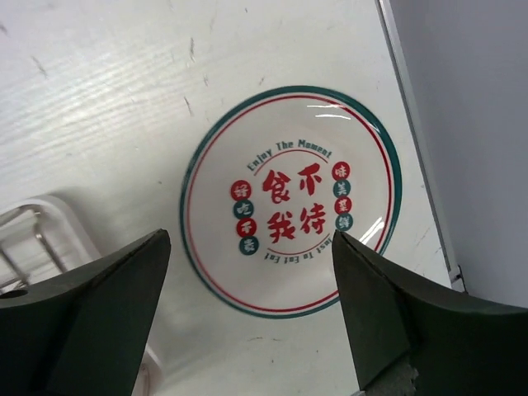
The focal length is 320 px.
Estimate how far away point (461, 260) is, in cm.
41.0
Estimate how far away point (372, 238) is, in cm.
33.8
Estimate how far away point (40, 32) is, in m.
0.22
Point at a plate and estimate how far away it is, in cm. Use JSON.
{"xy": [298, 165], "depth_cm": 29.5}
